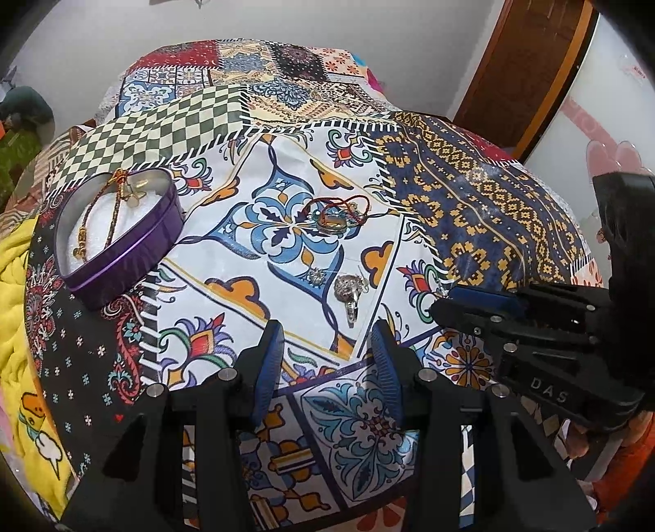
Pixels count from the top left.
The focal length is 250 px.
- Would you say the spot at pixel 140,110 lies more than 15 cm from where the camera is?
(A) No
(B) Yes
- (B)
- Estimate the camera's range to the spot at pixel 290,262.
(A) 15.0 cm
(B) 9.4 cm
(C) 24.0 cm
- (A)
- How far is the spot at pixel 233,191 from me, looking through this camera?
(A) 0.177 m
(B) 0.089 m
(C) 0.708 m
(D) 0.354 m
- (A)
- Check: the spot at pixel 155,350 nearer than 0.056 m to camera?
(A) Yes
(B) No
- (B)
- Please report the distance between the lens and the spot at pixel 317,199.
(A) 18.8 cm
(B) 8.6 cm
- (A)
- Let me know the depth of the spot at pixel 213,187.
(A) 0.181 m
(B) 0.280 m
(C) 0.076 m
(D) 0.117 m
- (A)
